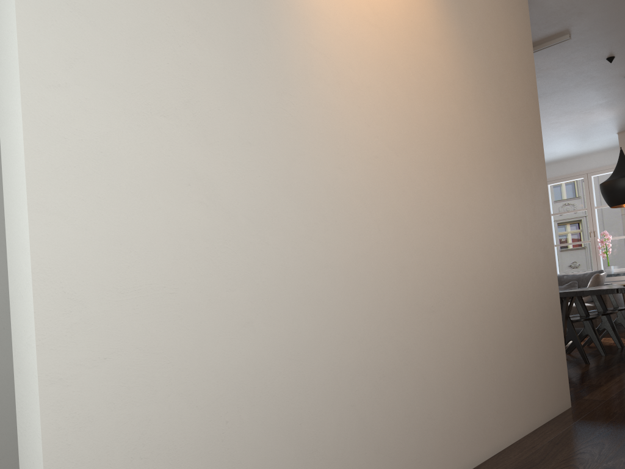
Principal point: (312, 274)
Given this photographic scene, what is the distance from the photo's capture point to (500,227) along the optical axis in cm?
282

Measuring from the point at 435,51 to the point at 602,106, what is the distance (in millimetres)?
4958

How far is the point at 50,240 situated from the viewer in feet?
3.72

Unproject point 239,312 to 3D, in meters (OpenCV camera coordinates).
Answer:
(-0.20, 0.10, 1.49)

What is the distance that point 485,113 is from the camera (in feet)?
9.24

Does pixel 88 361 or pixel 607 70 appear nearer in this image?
pixel 88 361

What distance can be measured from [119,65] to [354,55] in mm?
992

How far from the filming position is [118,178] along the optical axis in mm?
1261

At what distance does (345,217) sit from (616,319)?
18.9 feet

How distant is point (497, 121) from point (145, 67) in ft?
7.02

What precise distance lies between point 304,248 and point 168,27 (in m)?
0.72

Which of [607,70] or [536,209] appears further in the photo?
[607,70]

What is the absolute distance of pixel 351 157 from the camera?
76.0 inches

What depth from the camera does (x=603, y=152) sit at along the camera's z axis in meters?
8.64

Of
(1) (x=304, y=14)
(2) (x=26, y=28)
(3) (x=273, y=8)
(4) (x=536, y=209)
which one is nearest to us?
(2) (x=26, y=28)

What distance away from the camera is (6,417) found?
194 cm

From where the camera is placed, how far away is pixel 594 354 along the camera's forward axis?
5508 mm

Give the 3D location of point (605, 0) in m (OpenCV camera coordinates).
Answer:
(2.14, -2.00, 3.94)

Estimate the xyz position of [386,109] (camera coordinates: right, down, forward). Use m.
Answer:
(0.29, -0.65, 2.13)

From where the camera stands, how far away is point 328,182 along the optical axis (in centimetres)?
182

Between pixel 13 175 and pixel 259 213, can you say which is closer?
pixel 13 175

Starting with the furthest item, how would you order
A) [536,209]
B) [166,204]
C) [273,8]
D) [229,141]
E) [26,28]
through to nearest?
[536,209]
[273,8]
[229,141]
[166,204]
[26,28]

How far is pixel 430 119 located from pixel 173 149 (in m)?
1.38
